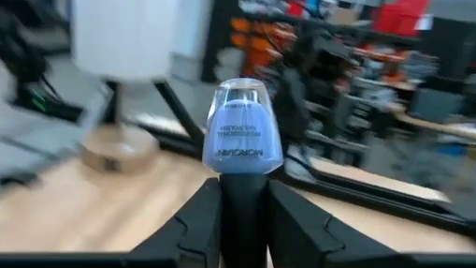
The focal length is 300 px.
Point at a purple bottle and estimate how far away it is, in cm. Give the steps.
Position in the image: (241, 145)
Endpoints: (207, 126), (277, 126)
Size in the image = 277 - 207 = 70 px
Real size ≈ 2.3 cm
Distance from the camera = focal length · real size / size in the image = 300 · 2.3 / 70 = 9.9 cm
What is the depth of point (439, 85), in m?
1.83
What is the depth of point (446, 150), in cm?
318.5
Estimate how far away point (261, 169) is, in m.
0.09
